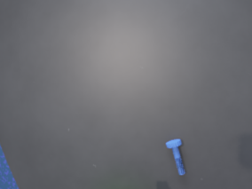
The bolt at (177, 154) sits 21 cm from the camera.
The photo places the spot at (119, 178) at a depth of 23 cm.
Taking depth into account, the spot at (96, 122) and the bolt at (177, 154) are 9 cm apart.
The straight-line distance between the spot at (74, 58) and the spot at (170, 44) is 10 cm.
